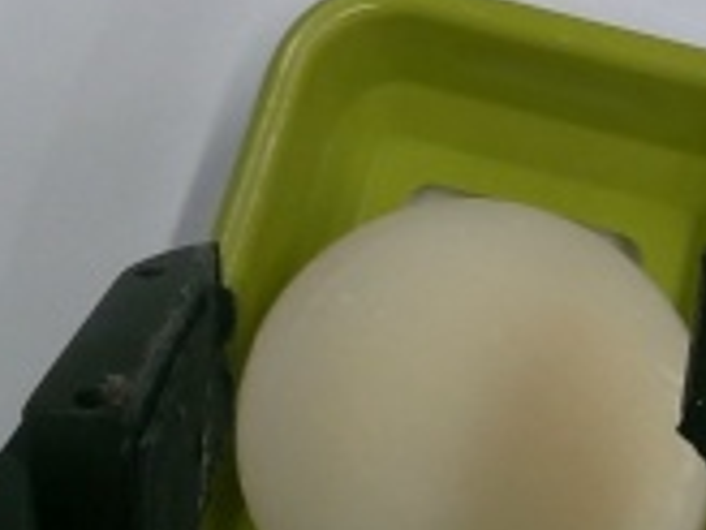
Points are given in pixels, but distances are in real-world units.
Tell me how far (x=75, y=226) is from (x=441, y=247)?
0.270 feet

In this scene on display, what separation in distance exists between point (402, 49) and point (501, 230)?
4.4cm

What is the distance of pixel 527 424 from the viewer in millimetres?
119

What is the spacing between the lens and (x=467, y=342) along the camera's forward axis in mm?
121

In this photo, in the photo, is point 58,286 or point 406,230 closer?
point 406,230

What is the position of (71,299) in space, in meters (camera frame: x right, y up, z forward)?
(-0.052, -0.006, 0.173)

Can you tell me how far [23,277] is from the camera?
0.175 m

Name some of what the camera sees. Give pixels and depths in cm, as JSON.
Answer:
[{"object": "soap", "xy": [467, 458], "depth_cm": 11.8}, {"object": "dish", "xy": [544, 62], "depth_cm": 14.9}]

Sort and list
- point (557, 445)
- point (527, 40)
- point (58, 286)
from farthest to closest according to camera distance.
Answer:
point (58, 286) → point (527, 40) → point (557, 445)

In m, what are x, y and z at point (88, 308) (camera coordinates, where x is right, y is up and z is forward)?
(-0.049, -0.008, 0.173)

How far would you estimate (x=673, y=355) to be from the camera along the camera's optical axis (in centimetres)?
12.4

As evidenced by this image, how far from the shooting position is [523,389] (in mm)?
120

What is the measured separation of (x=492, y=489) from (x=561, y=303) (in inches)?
1.01

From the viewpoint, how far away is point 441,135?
0.167 m

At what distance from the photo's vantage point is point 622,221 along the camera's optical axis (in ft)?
0.541

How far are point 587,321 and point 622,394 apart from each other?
10 millimetres

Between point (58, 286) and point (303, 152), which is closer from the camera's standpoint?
point (303, 152)

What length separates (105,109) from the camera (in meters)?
0.182
